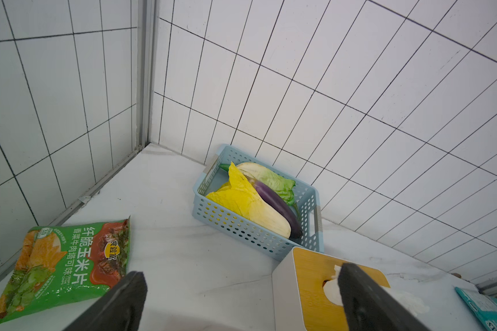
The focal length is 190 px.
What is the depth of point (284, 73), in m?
0.43
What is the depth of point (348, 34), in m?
0.37
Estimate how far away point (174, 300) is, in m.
0.32
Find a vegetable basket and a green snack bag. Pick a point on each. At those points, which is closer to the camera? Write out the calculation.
Vegetable basket: at (209, 212), depth ≈ 41.0 cm
Green snack bag: at (71, 263), depth ≈ 28.1 cm
Comparison: 28.1 < 41.0
Closer to the camera: green snack bag
